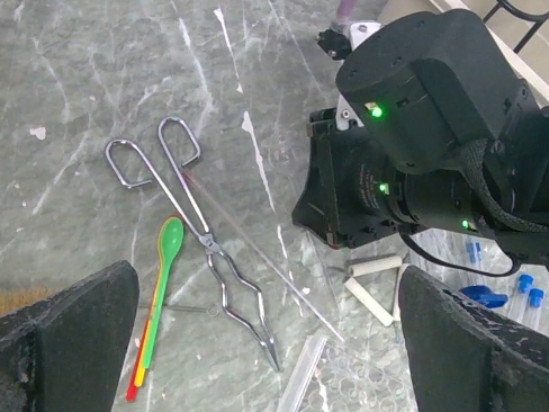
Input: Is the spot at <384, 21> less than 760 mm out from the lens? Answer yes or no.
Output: Yes.
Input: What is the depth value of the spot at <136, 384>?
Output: 361 mm.
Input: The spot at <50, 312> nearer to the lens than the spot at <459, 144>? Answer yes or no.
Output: Yes.
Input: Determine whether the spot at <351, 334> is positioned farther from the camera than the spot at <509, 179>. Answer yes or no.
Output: Yes.
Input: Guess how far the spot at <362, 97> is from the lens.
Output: 227 mm.
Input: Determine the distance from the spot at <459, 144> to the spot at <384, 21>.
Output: 269 mm.
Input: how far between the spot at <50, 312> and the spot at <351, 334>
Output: 355 mm.
